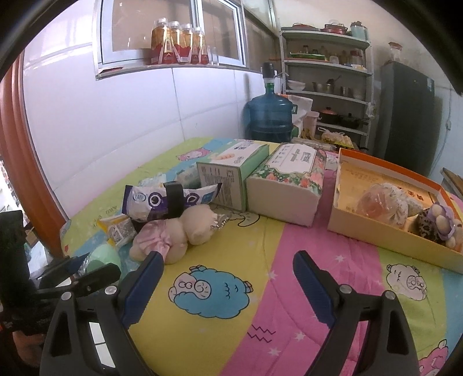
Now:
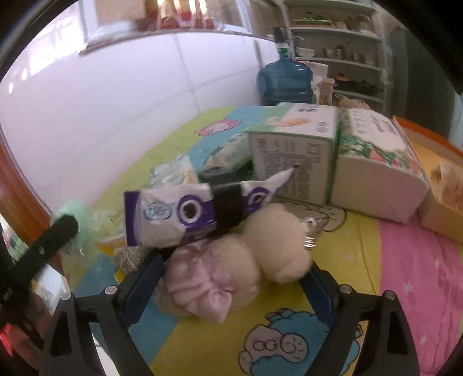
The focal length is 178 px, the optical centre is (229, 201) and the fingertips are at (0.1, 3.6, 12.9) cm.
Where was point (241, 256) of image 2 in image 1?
[177, 227]
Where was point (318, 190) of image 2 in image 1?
[237, 200]
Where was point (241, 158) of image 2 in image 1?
[194, 178]
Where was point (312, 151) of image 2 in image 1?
[229, 174]
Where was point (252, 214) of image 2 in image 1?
[188, 207]
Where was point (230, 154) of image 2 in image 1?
[188, 175]
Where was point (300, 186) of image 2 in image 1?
[226, 197]
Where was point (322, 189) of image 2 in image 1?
[239, 199]
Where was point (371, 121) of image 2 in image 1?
[292, 153]
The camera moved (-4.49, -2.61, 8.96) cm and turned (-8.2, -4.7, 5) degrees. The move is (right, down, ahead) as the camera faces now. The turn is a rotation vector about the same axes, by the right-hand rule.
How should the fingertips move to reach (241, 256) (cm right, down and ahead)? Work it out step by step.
Same point in image 1: (177, 227)
Lens distortion: small
Corrected for the turn = (177, 227) rotated by (8.2, 4.7, -5) degrees = (194, 205)
Parallax in y = 205 - 256 = -51 px
Pixels from centre = 205 - 201 = 4 px
Depth = (focal length × move down - pixels from centre × move ahead) / parallax = (178 × (-2.61) - 4 × 8.96) / (-51) = (-464.58 - 35.84) / (-51) = -500.42 / (-51) = 9.8 cm
Right of the camera = (x - centre x) × depth / focal length = (241 - 229) × 9.8 / 178 = 0.7 cm
Down from the camera = (y - centre y) × depth / focal length = (256 - 201) × 9.8 / 178 = 3.0 cm
From the fingertips = (right, down, depth) - fingertips = (0.7, 3.0, 9.8) - (0.1, 3.6, 12.9) = (0.6, -0.6, -3.1) cm
Between the fingers? maybe
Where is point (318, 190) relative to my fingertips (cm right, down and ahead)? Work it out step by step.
Same point in image 1: (237, 200)
Lens distortion: too large to triangulate
Depth by eye ≈ 13.0 cm
Right of the camera ≈ 7.1 cm
Down from the camera ≈ -0.9 cm
From the fingertips = (right, down, depth) - fingertips = (7.1, -0.9, 13.0) - (0.1, 3.6, 12.9) = (7.0, -4.5, 0.1) cm
Between the fingers? no
